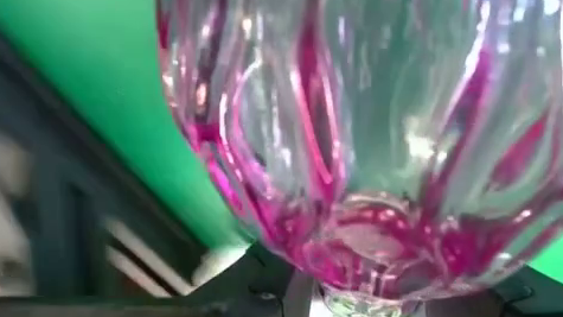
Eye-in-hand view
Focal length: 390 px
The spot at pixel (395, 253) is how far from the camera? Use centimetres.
6.4 centimetres

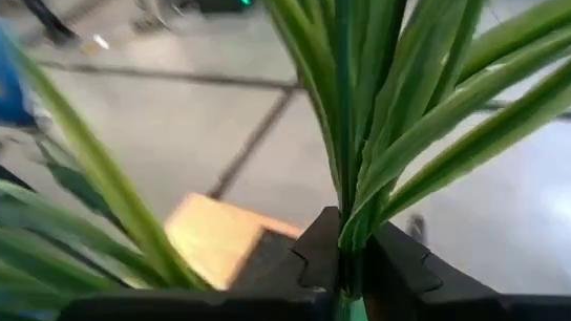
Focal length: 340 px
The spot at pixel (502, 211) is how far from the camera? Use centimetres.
111.7 centimetres

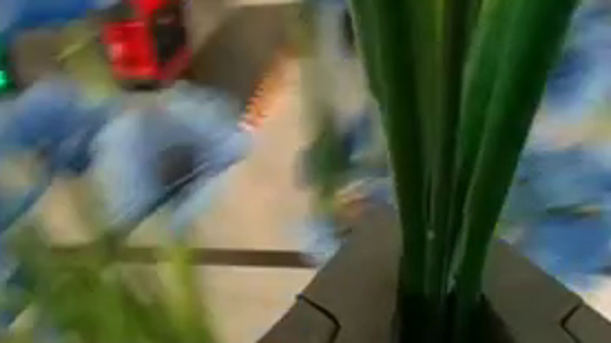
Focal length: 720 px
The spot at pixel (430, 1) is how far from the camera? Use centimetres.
7.6 centimetres

